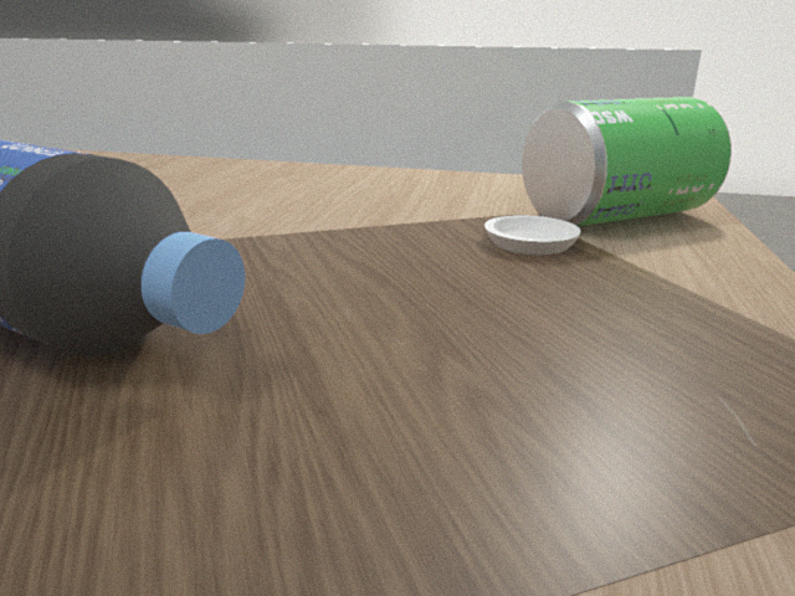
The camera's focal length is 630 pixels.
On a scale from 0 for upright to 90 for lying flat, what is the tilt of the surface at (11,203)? 43 deg
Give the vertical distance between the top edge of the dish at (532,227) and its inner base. 0.007 meters
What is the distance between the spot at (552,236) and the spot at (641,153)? 0.068 meters
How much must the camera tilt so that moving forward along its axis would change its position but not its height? 22 deg
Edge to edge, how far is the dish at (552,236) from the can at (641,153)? 0.007 meters
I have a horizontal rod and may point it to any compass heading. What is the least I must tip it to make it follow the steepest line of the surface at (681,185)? 74 deg
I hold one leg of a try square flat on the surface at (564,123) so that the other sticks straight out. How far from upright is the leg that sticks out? 90 deg
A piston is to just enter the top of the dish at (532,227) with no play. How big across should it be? 0.044 meters
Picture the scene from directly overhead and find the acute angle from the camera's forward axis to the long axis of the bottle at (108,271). 59 deg
